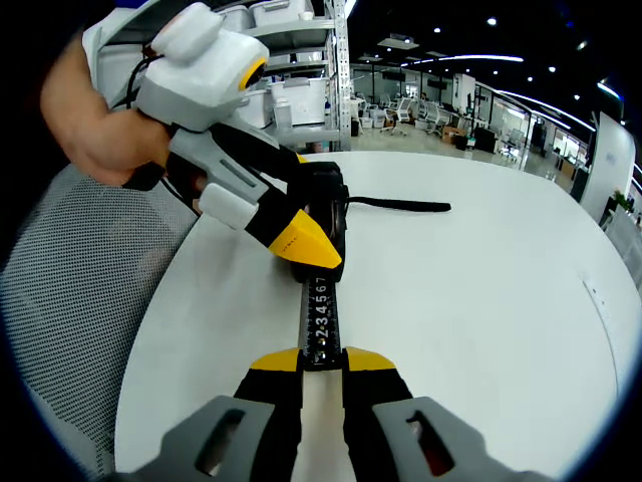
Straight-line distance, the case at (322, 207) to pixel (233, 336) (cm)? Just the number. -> 11.9
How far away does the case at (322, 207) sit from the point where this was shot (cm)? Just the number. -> 15.2
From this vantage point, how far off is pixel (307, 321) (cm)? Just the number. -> 13.4
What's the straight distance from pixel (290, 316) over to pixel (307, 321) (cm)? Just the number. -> 2.5
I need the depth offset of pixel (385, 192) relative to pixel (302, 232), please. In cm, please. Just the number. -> 16.4
